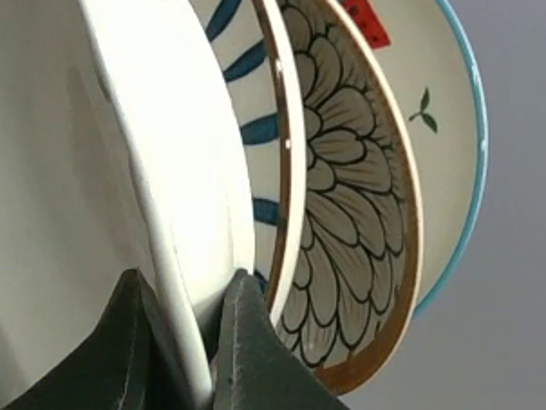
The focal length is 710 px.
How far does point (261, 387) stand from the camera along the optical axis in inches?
3.42

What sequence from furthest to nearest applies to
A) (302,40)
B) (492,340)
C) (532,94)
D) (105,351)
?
1. (492,340)
2. (532,94)
3. (302,40)
4. (105,351)

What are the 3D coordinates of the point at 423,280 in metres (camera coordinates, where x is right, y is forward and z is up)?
(0.061, 0.294, -0.031)

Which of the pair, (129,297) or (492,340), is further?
(492,340)

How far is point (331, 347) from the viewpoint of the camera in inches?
11.55

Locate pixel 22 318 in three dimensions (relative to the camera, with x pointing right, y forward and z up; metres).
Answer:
(-0.081, 0.225, -0.037)

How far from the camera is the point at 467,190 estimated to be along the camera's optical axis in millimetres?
280

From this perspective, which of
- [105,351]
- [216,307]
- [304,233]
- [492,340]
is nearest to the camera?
[105,351]

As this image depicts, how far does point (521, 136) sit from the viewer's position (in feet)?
1.854

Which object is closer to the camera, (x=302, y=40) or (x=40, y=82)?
(x=40, y=82)

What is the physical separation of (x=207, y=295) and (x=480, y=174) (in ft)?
0.585

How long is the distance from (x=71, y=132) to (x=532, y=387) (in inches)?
19.30

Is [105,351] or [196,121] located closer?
[105,351]

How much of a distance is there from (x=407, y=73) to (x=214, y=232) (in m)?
0.198

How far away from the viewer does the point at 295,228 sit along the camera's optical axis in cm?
20.0

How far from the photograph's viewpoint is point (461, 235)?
0.281 metres

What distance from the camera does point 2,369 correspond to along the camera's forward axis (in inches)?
8.94

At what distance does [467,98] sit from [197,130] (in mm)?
172

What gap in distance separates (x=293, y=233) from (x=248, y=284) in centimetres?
6.9

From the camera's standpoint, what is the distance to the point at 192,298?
4.54 inches

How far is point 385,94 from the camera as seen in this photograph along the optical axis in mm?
210

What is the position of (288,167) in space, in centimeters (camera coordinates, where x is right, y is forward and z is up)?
(0.4, 19.6, 1.0)

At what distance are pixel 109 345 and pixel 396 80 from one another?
234 mm
